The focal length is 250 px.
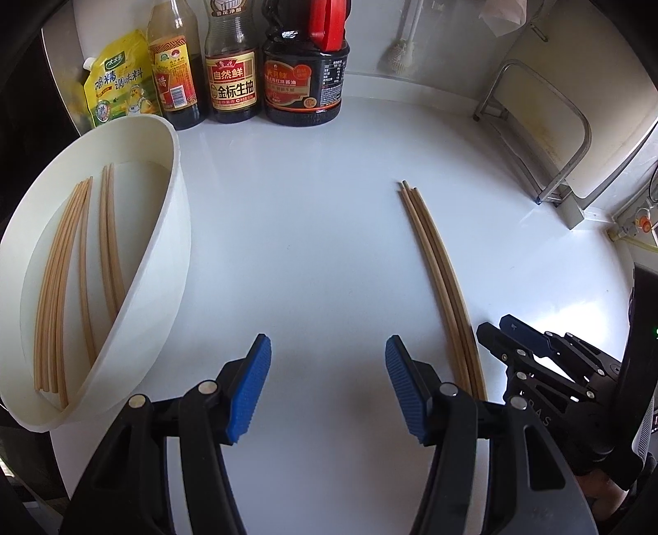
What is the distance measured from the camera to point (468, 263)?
0.214m

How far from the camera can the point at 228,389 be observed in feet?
0.249

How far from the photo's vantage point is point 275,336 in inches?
6.69

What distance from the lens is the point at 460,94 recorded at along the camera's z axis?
32.2 cm

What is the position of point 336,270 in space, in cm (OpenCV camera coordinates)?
(0.6, -0.4, 19.6)

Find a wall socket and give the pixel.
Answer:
[638,222]

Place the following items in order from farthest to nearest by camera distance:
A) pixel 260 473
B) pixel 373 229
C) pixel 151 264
pixel 373 229 > pixel 260 473 > pixel 151 264

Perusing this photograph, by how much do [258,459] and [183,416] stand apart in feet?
0.360

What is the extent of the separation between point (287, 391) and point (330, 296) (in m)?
0.075

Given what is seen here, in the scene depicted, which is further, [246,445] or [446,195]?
[446,195]

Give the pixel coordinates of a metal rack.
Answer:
(547, 136)

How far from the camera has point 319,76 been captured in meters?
0.208

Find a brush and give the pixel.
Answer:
(401,54)

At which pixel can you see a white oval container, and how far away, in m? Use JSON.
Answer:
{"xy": [173, 231], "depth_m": 0.123}

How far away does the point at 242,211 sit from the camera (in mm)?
210

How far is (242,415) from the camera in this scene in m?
0.073

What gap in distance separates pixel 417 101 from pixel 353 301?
37.3cm

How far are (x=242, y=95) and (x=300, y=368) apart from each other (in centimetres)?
29.9

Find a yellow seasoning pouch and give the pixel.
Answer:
(115,82)

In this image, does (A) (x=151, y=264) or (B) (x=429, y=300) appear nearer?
(A) (x=151, y=264)

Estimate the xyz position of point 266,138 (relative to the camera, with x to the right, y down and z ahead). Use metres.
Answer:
(-0.073, -0.160, 0.257)

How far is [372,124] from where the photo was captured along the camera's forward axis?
0.290 metres
